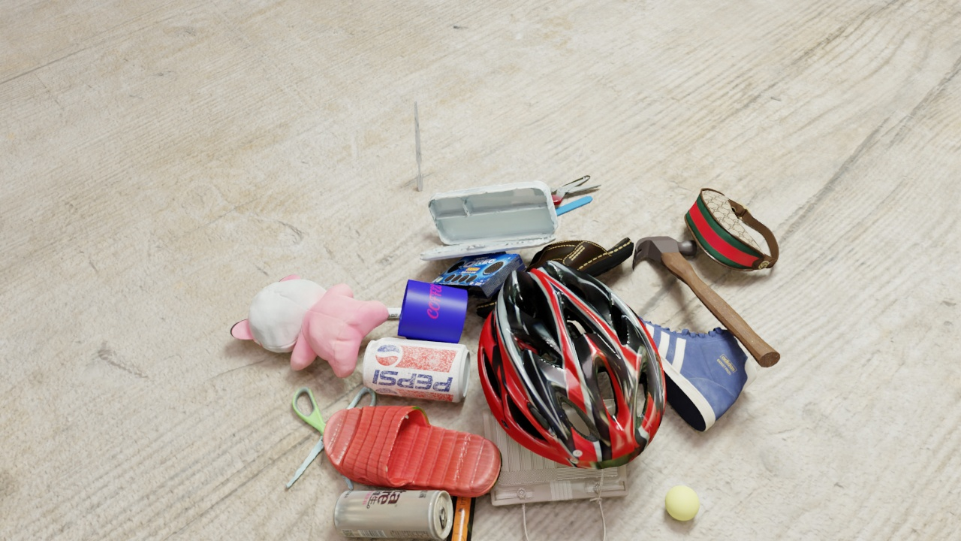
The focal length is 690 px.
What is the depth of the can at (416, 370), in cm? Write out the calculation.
Edge pixels: (363, 363), (469, 374)
True size across the view ≈ 14.6 cm
Size in the image = √((469 - 363)² + (374 - 363)²) = 107 px
Distance = focal length · true size / size in the image = 690 · 14.6 / 107 = 94.1 cm
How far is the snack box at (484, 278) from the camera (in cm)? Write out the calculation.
Edge pixels: (432, 282), (524, 268)
True size across the view ≈ 13.8 cm
Size in the image = √((524 - 432)² + (282 - 268)²) = 93 px
Distance = focal length · true size / size in the image = 690 · 13.8 / 93 = 102.4 cm
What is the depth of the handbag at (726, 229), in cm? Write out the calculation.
Edge pixels: (688, 209), (775, 263)
True size across the view ≈ 16.0 cm
Size in the image = √((775 - 688)² + (263 - 209)²) = 102 px
Distance = focal length · true size / size in the image = 690 · 16.0 / 102 = 108.2 cm
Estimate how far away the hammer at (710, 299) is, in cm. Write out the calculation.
Edge pixels: (636, 243), (779, 355)
True size across the view ≈ 25.4 cm
Size in the image = √((779 - 636)² + (355 - 243)²) = 182 px
Distance = focal length · true size / size in the image = 690 · 25.4 / 182 = 96.3 cm
